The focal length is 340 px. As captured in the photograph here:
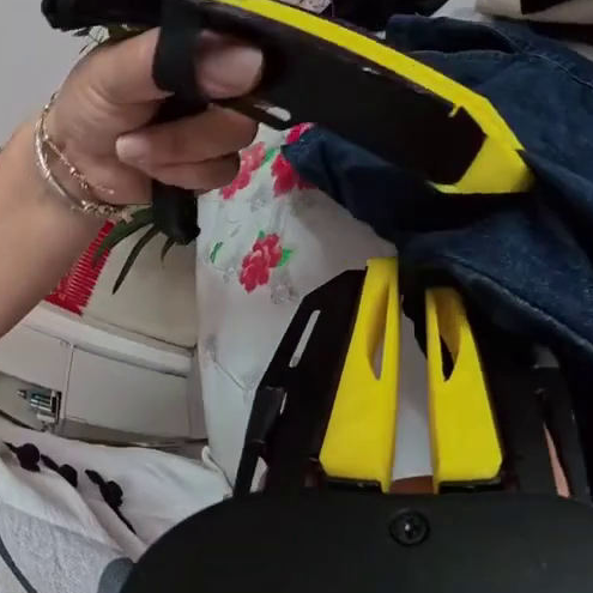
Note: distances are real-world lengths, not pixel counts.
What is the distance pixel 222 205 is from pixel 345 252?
338 mm

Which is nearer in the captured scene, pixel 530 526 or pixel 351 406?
pixel 530 526

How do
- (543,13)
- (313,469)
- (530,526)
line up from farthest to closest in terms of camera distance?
(543,13)
(313,469)
(530,526)

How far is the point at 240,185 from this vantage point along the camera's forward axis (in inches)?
21.44

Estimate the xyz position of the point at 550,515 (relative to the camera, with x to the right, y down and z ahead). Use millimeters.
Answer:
(37, 37, 37)

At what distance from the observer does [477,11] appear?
11.49 inches

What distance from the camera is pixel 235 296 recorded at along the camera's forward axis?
0.42 m

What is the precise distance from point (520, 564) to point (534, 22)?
434 millimetres

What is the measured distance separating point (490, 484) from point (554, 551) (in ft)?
0.07

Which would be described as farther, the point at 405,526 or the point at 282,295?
the point at 282,295

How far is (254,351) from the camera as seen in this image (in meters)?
0.35

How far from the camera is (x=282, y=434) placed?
0.236 feet

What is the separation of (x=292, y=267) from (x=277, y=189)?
0.14 m

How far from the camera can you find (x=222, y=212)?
55.6 cm

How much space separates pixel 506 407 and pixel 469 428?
10 millimetres

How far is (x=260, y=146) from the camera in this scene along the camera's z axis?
1.801 feet

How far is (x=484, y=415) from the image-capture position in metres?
0.06

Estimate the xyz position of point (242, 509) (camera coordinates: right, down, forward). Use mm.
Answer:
(-12, 37, 54)

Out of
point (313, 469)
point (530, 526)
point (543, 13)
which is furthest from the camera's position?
point (543, 13)

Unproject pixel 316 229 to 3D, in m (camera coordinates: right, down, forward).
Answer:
(0.020, -0.069, 0.348)

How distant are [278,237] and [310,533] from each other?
1.199ft

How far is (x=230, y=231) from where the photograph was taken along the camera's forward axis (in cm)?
50.3
